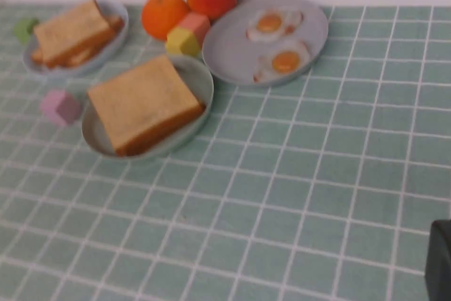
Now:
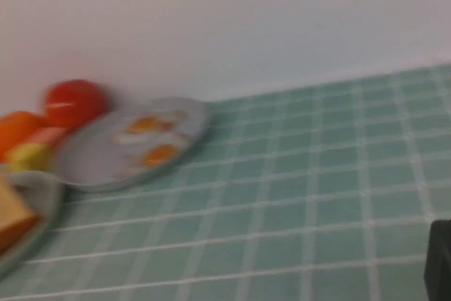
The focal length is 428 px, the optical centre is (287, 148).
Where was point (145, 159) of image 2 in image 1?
[276, 64]
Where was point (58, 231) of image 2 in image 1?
[214, 115]
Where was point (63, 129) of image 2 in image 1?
[206, 17]
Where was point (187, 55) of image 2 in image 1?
out of view
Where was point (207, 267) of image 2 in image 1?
[328, 171]
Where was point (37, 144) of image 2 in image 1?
[188, 30]
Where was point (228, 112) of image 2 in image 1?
[346, 22]
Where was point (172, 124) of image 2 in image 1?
[295, 28]
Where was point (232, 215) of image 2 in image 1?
[347, 132]
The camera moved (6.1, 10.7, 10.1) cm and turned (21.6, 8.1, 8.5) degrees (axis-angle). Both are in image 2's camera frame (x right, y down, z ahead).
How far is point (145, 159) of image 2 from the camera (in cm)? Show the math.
In image 1: (276, 64)
Lens distortion: small
With the camera's turn undone = (276, 64) rotated by (-21.6, -8.1, -8.5) degrees = (214, 234)
Disparity in y = 234 − 159 = 75 px
Pixels from centre = 234 − 148 = 86 px
Depth = (focal length × move down − pixels from centre × move ahead) / disparity = (428 × 10.7 − 86 × 10.1) / 75 = (4579.6 − 868.6) / 75 = 3711 / 75 = 49.5 cm
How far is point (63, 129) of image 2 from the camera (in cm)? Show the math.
In image 1: (206, 17)
Lens distortion: small
With the camera's turn undone = (206, 17) rotated by (-21.6, -8.1, -8.5) degrees = (138, 198)
Disparity in x = 138 − 63 = 75 px
Pixels from centre = 138 − 287 = -149 px
Depth = (focal length × move right − pixels from centre × move ahead) / disparity = (428 × 6.1 − (-149) × 10.1) / 75 = (2610.8 − (-1504.9)) / 75 = 4115.7 / 75 = 54.9 cm
